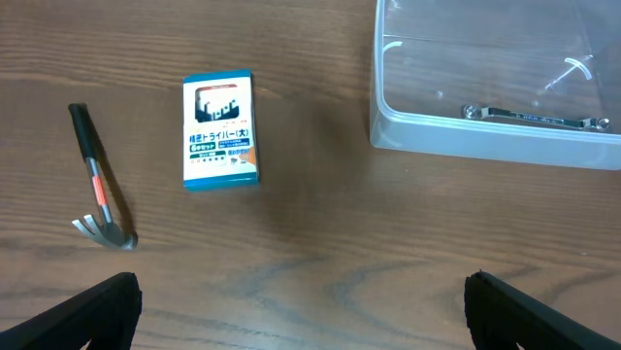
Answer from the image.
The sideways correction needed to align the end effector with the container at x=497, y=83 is 0.232 meters to the right.
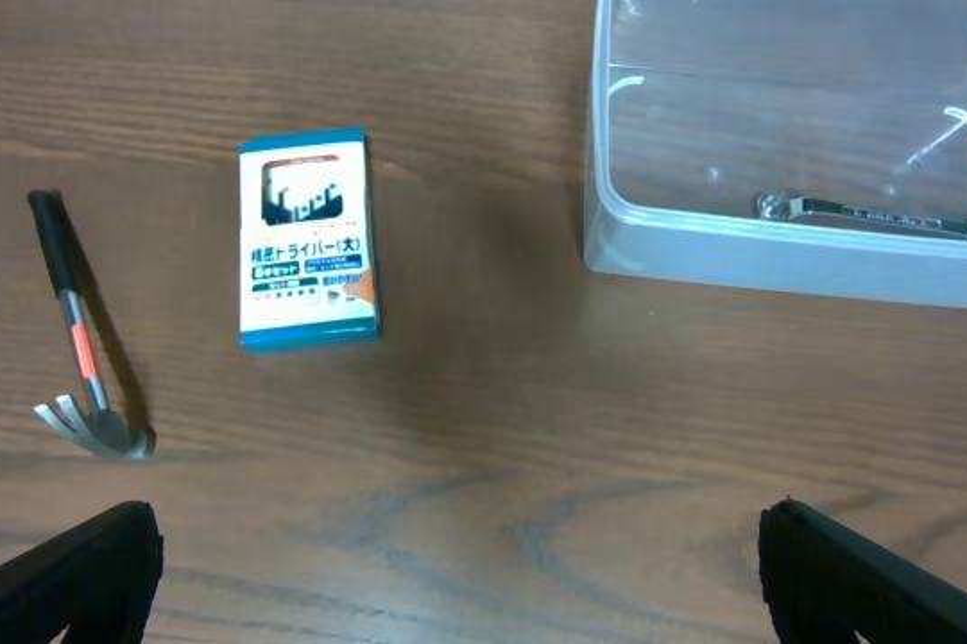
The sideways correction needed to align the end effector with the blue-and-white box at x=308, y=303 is 0.096 meters to the left.
